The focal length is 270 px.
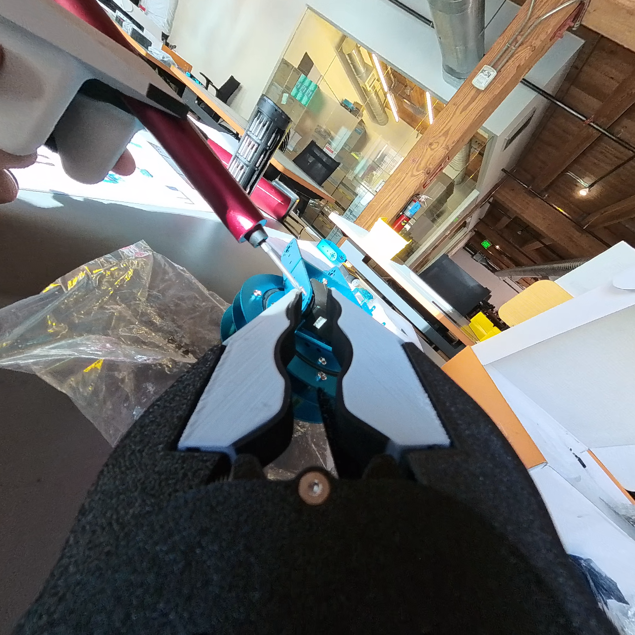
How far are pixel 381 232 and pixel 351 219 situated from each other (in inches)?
119.33

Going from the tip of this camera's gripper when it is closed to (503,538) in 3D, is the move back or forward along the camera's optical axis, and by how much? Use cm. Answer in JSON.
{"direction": "back", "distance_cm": 10.7}

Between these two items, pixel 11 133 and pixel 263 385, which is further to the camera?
pixel 11 133

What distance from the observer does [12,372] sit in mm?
132

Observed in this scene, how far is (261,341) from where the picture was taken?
0.312ft

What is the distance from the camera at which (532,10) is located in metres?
1.902

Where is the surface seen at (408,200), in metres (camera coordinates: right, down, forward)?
(0.854, -1.097, 2.507)

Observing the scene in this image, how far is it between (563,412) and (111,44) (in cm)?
75.8

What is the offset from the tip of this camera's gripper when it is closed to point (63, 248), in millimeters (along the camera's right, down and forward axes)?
(-193, -38, 51)

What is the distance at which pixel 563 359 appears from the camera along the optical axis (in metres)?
0.449

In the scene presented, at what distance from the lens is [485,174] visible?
176.90 inches

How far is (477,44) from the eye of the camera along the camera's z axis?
8.843 feet

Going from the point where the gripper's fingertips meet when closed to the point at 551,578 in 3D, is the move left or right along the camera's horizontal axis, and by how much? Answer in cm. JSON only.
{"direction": "right", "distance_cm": 3.9}

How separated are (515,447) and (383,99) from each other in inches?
204.32

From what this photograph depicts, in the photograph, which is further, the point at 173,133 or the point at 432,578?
the point at 173,133

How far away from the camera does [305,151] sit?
2.565m

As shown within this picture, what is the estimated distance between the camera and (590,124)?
2830 millimetres

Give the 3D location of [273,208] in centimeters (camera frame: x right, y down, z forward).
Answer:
(-10.1, -24.7, 60.4)

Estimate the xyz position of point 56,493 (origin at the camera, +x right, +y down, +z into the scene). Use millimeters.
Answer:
(-111, 75, 113)

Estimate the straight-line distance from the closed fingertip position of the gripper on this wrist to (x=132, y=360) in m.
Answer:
0.116

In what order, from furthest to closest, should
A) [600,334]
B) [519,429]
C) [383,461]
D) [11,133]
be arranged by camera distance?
[600,334]
[519,429]
[11,133]
[383,461]

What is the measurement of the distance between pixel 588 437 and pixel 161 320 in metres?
0.767

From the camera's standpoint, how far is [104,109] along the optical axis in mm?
141

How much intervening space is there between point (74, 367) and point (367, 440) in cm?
16.1

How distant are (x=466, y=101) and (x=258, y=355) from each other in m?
2.982

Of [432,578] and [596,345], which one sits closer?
[432,578]

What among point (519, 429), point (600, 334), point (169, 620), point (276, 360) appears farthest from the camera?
point (600, 334)
